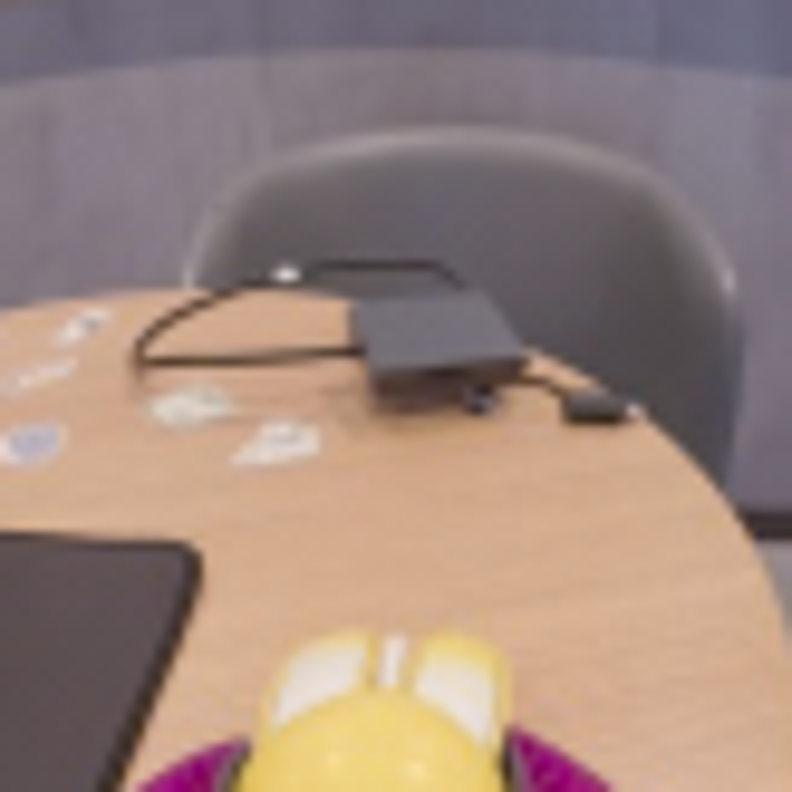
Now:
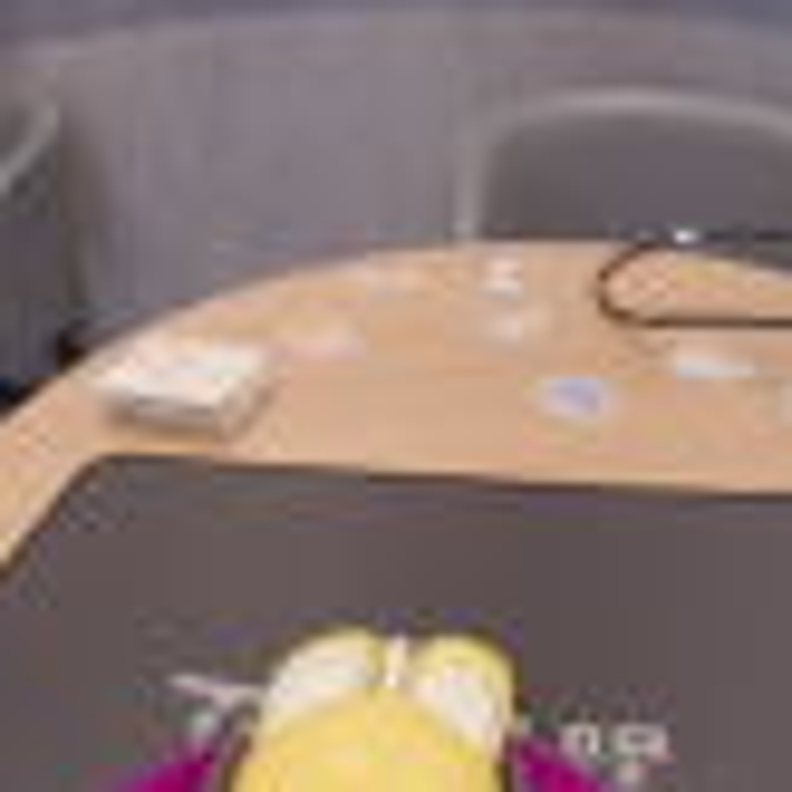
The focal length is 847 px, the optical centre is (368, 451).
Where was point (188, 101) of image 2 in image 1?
[13, 160]
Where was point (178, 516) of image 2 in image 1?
out of view
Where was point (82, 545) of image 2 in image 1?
out of view
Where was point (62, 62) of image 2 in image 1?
out of view
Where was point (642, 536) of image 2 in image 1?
out of view
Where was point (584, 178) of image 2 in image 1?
[349, 221]
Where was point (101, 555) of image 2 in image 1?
out of view
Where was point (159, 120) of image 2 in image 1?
out of view
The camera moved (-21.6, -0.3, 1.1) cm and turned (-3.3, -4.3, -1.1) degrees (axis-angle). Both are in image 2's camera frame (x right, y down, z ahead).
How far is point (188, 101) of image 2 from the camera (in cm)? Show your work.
Same point in image 1: (13, 160)
Lens distortion: too large to triangulate
Depth by eye ~ 141.0 cm
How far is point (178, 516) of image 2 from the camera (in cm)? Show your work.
Same point in image 1: out of view, so can't triangulate
Depth by eye ~ 29.7 cm
